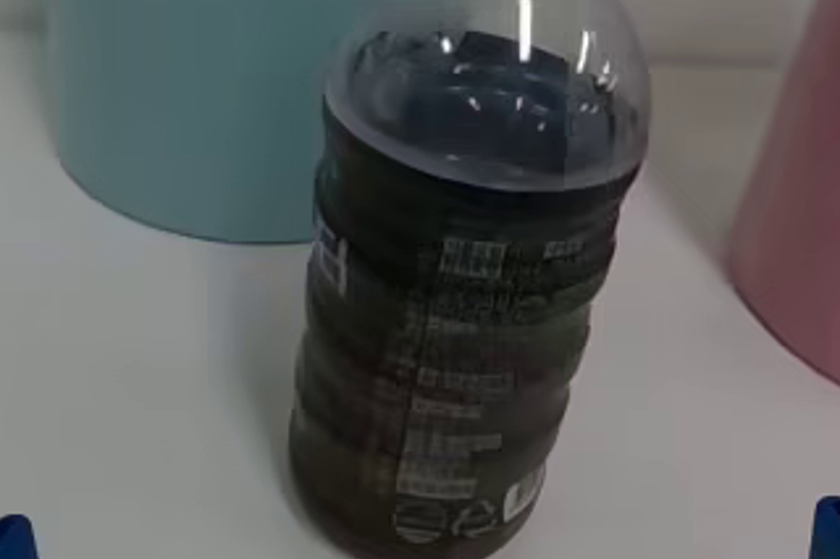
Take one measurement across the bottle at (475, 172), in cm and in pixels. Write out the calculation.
Real span ≈ 6.2 cm
Opposite edges: (327, 127), (618, 216)
Span in pixels = sqrt((618 - 327)^2 + (216 - 127)^2) = 304 px
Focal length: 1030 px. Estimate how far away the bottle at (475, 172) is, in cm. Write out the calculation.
Distance = focal length * real span / span in pixels = 1030 * 6.2 / 304 = 21.0 cm
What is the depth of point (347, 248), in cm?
21.6
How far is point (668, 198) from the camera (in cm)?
44.3
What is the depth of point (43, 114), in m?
0.421
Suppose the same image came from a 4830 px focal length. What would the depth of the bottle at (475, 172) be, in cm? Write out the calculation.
Distance = focal length * real span / span in pixels = 4830 * 6.2 / 304 = 98.5 cm
